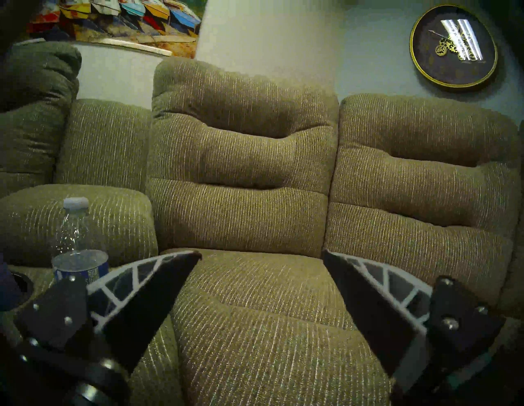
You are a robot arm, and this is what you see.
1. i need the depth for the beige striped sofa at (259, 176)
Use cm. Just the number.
66.4
